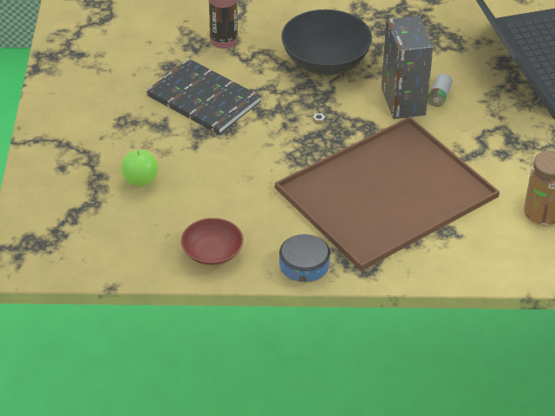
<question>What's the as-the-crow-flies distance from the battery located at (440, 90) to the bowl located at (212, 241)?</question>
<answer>0.56 metres</answer>
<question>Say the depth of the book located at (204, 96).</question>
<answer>2.66 metres</answer>
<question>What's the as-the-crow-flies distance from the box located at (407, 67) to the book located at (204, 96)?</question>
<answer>0.39 metres</answer>
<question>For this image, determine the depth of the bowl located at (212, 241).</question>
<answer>2.40 metres</answer>
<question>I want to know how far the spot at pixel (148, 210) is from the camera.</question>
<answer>2.46 metres</answer>
